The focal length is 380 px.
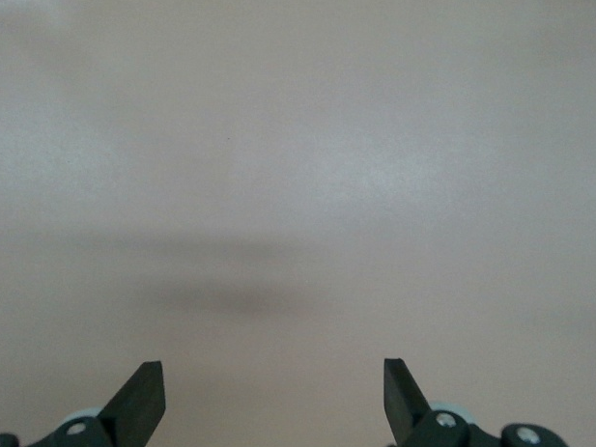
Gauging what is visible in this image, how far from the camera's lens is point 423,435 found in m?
0.099

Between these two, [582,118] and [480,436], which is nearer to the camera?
[480,436]

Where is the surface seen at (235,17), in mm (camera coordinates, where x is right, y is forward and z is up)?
(-94, 557, 306)

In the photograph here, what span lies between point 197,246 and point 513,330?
50.4 cm

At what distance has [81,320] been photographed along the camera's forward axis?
59.0 centimetres

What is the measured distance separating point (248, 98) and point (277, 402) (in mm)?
473

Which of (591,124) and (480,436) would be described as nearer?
(480,436)

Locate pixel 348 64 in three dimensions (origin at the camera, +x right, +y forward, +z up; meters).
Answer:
(0.074, 0.555, 0.236)

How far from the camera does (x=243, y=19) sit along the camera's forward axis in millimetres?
556

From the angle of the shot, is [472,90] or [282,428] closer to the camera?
[472,90]

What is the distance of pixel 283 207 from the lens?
570mm

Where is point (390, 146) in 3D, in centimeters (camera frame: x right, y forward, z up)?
(13.9, 56.0, 11.6)

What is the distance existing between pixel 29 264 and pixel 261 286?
370mm

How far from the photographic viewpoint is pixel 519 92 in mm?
549

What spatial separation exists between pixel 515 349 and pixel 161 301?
555 mm

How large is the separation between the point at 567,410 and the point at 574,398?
0.022 meters

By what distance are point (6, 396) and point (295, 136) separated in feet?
2.042

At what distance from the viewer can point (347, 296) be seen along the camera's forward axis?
574 millimetres

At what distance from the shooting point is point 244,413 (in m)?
0.590

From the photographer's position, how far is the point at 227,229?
575 millimetres

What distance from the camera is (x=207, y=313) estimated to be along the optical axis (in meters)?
0.583
